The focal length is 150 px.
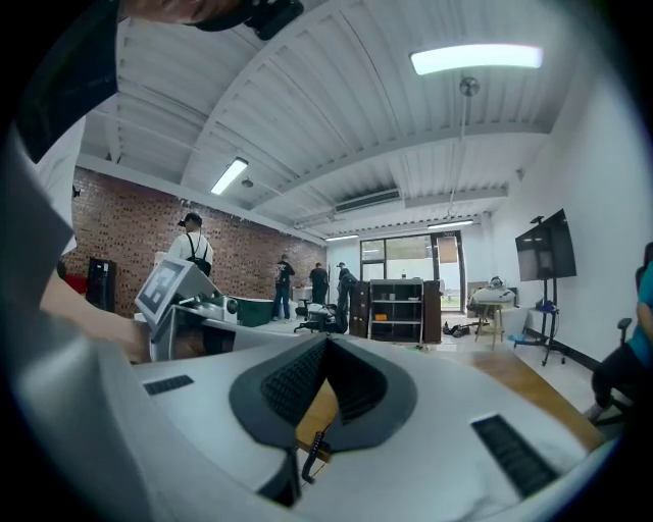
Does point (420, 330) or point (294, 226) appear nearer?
point (420, 330)

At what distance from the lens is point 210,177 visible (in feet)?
8.042

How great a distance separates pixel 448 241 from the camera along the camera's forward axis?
13.420 feet

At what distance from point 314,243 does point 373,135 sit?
4094 millimetres

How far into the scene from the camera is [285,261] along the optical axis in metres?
4.047

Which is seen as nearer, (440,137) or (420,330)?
(440,137)

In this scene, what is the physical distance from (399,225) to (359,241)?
140.9cm

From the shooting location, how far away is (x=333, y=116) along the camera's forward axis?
1.476 m

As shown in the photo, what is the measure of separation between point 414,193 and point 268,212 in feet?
12.047

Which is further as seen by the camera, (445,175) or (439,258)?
(439,258)

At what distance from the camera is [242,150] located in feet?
6.351

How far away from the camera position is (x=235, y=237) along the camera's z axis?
3.288 meters

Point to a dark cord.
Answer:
(310, 460)

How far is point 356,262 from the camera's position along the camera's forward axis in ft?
16.515

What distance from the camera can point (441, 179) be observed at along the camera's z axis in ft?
7.707

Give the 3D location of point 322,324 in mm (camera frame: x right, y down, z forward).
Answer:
(-38, 875, 1904)

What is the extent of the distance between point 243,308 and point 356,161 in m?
3.275

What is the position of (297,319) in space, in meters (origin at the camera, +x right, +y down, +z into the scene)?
(-0.732, 1.607, 3.775)
